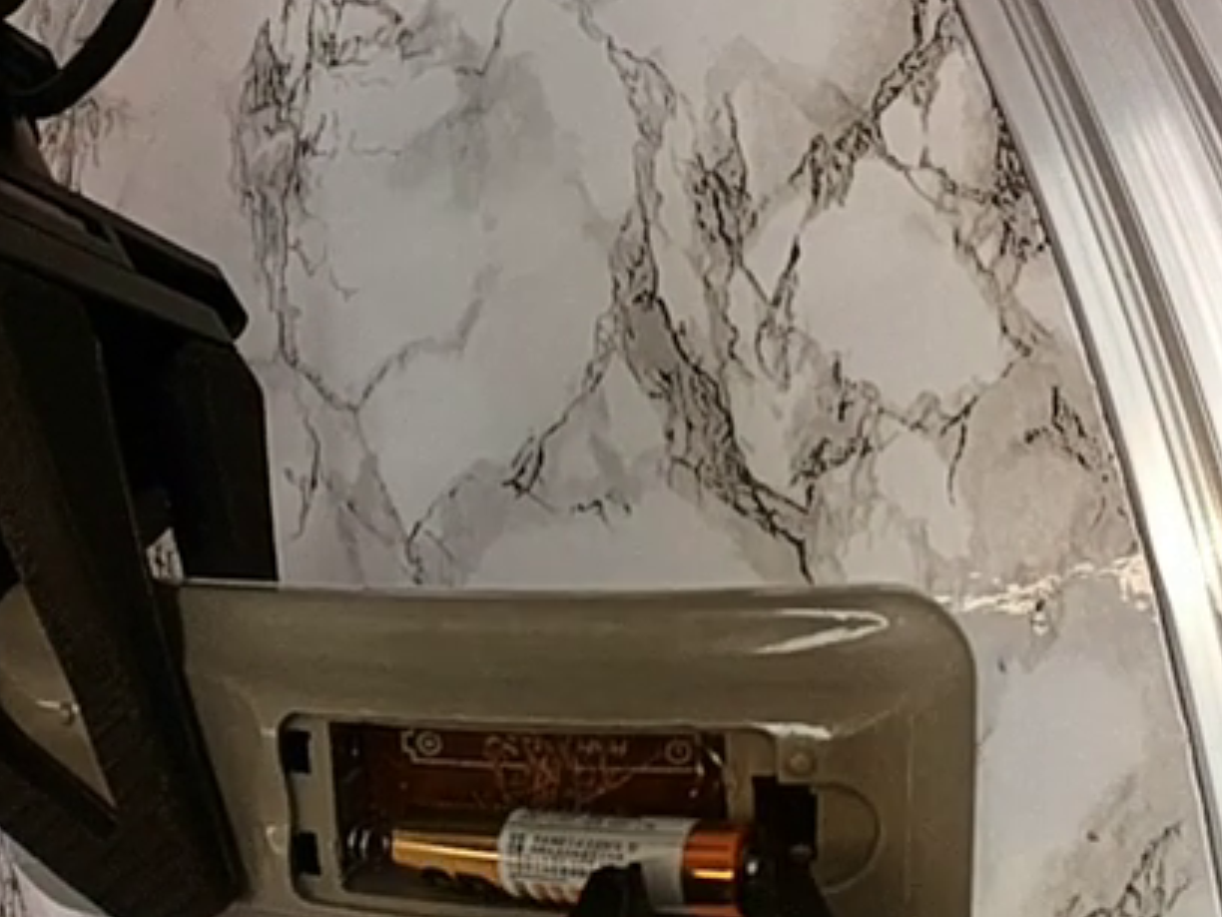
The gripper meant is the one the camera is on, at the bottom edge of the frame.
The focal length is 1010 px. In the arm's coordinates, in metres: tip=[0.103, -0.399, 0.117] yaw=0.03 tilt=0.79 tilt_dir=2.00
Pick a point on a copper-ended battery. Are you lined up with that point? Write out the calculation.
Copper-ended battery: at (534, 855)
Where the gripper would land if lowered vertically: (702, 907)
Offset right in the image: about -0.019 m
Offset up in the image: about 0.005 m
Image right, in the arm's axes = (cos(yaw), sin(yaw)) = (cos(0.03), sin(0.03)) = (1.000, 0.030)
Image up, in the arm's axes = (-sin(yaw), cos(yaw)) = (-0.030, 1.000)
Move = offset right * image right + offset up * image up = -0.019 * (1.000, 0.030) + 0.005 * (-0.030, 1.000) = (-0.019, 0.004) m
Goal = tip + move = (0.103, -0.399) + (-0.019, 0.004) = (0.084, -0.395) m
Distance to move = sqrt((-0.019)^2 + 0.004^2) = 0.019 m
Lined up (within 0.02 m)? 0.019 < 0.02, so yes
